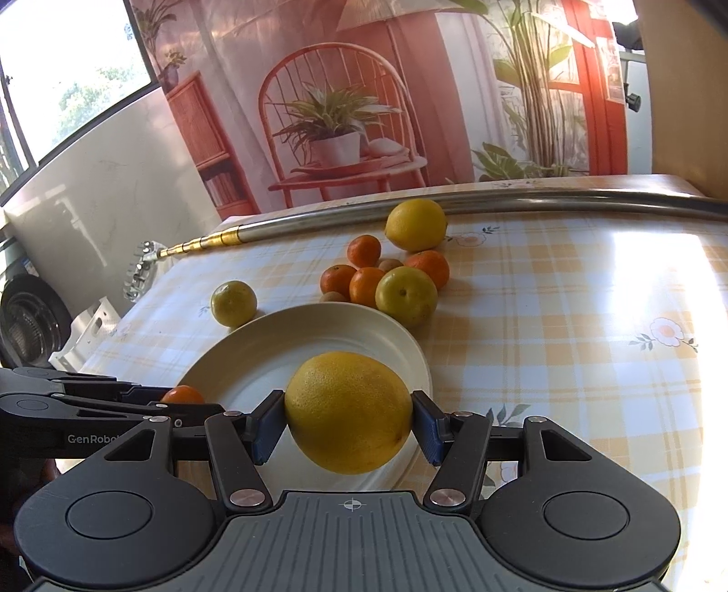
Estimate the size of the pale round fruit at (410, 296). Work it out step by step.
Physical span ≈ 4.4 cm
Edges: (381, 278), (433, 311)
Apparent span = √((433 − 381)² + (311 − 278)²) = 62 px
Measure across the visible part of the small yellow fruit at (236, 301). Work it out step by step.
Physical span ≈ 4.7 cm
Edges: (213, 316), (253, 291)
Apparent span = √((253 − 213)² + (316 − 291)²) = 47 px
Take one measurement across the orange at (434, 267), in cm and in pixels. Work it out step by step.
Physical span ≈ 3.4 cm
Edges: (416, 254), (449, 278)
Apparent span = √((449 − 416)² + (278 − 254)²) = 41 px
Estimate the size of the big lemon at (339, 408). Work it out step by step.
Physical span ≈ 4.8 cm
Edges: (289, 383), (404, 441)
Apparent span = √((404 − 289)² + (441 − 383)²) = 129 px
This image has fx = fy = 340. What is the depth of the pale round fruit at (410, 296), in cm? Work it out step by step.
Depth = focal length × physical span / apparent span = 340 × 4.4 / 62 = 24.1 cm
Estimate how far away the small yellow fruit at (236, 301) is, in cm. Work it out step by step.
Depth = focal length × physical span / apparent span = 340 × 4.7 / 47 = 34.0 cm
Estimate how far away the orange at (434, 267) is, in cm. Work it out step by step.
Depth = focal length × physical span / apparent span = 340 × 3.4 / 41 = 28.2 cm
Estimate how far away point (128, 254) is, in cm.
120.1
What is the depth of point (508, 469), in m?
0.15
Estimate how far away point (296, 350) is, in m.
0.27
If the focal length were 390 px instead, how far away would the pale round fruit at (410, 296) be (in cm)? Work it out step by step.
Depth = focal length × physical span / apparent span = 390 × 4.4 / 62 = 27.7 cm
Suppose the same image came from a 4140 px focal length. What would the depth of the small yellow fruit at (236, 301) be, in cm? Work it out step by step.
Depth = focal length × physical span / apparent span = 4140 × 4.7 / 47 = 414.0 cm
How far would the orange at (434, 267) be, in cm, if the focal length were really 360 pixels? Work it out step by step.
Depth = focal length × physical span / apparent span = 360 × 3.4 / 41 = 29.9 cm
